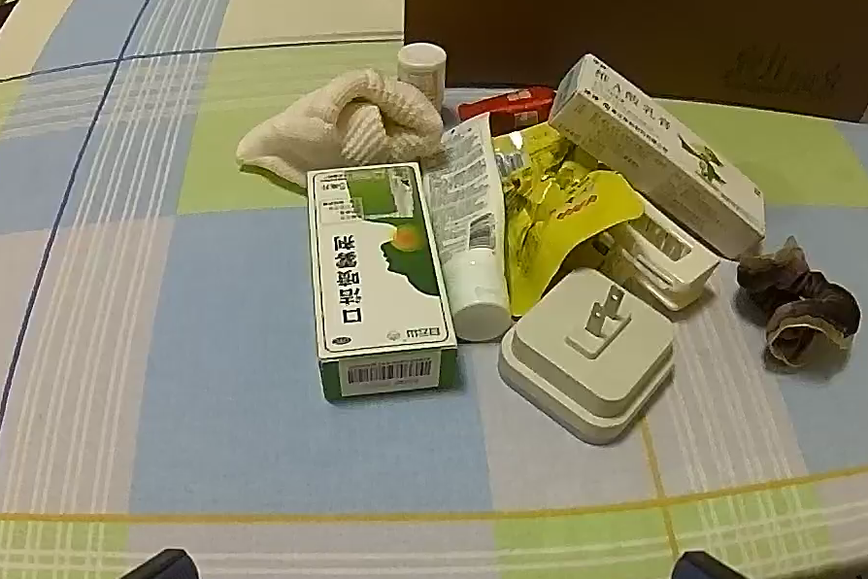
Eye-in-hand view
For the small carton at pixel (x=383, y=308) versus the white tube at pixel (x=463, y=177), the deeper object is the white tube.
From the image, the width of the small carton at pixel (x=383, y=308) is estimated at 5.5 centimetres.
